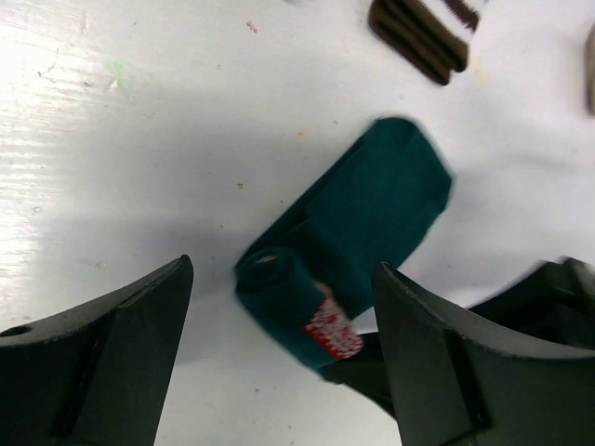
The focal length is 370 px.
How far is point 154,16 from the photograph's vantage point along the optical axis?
153 mm

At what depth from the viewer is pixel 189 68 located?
0.537 ft

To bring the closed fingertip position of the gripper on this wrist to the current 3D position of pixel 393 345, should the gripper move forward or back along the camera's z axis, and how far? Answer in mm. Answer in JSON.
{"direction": "back", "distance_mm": 30}

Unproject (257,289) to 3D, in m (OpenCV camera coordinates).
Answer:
(-0.018, 0.031, 0.175)

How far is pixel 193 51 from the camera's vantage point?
16.3 centimetres

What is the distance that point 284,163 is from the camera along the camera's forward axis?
0.641 ft

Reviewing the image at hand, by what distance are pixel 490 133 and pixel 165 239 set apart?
0.235 metres

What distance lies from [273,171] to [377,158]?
0.067 m

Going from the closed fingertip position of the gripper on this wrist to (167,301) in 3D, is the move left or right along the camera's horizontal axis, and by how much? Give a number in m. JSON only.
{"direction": "left", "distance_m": 0.037}

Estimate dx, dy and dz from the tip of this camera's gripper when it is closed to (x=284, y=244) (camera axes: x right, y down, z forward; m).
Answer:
(0.000, -0.007, 0.054)

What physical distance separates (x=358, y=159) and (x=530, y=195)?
0.184m

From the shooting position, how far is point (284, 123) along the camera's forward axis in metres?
0.190

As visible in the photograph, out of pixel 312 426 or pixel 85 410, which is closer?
pixel 85 410

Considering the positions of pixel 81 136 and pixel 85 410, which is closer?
pixel 85 410

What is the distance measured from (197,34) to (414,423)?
0.562ft

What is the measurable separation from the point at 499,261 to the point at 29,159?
327 mm

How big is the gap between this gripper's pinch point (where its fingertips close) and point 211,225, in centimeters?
5.5

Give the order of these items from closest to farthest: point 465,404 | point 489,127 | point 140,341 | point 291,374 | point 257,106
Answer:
point 465,404 < point 140,341 < point 257,106 < point 291,374 < point 489,127

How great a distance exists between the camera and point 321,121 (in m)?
0.200

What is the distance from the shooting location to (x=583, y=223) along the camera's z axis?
0.353 metres

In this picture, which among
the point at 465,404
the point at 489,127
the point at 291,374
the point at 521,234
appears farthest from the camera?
the point at 521,234

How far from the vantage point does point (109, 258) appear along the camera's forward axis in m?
0.167

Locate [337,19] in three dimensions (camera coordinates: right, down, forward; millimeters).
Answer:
(21, -109, 190)

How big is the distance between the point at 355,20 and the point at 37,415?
0.210m

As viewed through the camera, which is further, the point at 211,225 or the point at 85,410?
the point at 211,225

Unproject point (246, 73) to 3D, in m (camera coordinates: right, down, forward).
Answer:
(-0.024, -0.073, 0.176)

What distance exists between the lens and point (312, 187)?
0.678 feet
